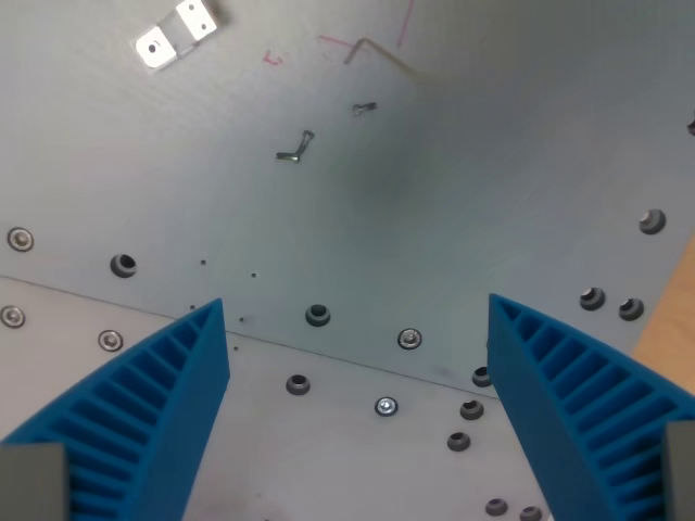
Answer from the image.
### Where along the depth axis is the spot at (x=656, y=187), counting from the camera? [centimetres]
44.4

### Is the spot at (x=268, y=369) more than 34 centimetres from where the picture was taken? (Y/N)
Y.

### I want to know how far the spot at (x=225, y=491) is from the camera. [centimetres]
52.7

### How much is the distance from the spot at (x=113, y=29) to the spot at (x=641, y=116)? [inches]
13.2

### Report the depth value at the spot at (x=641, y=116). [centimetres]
42.6

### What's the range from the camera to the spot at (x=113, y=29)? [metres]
0.401

